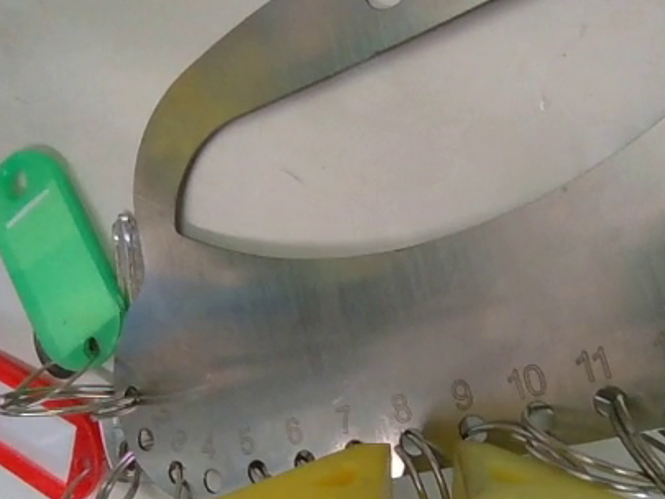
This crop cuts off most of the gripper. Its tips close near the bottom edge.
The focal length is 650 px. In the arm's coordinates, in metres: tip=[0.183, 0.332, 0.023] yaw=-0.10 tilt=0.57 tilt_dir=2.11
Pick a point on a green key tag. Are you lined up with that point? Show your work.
Green key tag: pixel (43, 233)
Where the gripper would land: (439, 461)
Offset right in the picture ~ -0.085 m
Offset up in the picture ~ 0.035 m
Picture right, in the arm's axes = (cos(yaw), sin(yaw)) = (cos(-0.10), sin(-0.10)) = (0.995, -0.100)
Picture up, in the arm's axes = (-sin(yaw), cos(yaw)) = (0.100, 0.995)
Move = offset right * picture right + offset up * picture up = -0.085 * (0.995, -0.100) + 0.035 * (0.100, 0.995) = (-0.081, 0.043) m
Goal = tip + move = (0.183, 0.332) + (-0.081, 0.043) = (0.102, 0.375) m
Length of the move = sqrt((-0.081)**2 + 0.043**2) = 0.092 m
Lined up (within 0.02 m)? 0.092 >= 0.02, so no
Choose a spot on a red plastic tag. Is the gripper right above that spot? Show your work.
Red plastic tag: pixel (58, 450)
Where the gripper would land: (439, 461)
Offset right in the picture ~ -0.087 m
Offset up in the picture ~ -0.012 m
Picture right, in the arm's axes = (cos(yaw), sin(yaw)) = (cos(-0.10), sin(-0.10)) = (0.995, -0.100)
Picture up, in the arm's axes = (-sin(yaw), cos(yaw)) = (0.100, 0.995)
Move = offset right * picture right + offset up * picture up = -0.087 * (0.995, -0.100) + (-0.012) * (0.100, 0.995) = (-0.088, -0.003) m
Goal = tip + move = (0.183, 0.332) + (-0.088, -0.003) = (0.095, 0.329) m
Length of the move = sqrt((-0.088)**2 + (-0.003)**2) = 0.088 m
Lined up (within 0.02 m)? 0.088 >= 0.02, so no
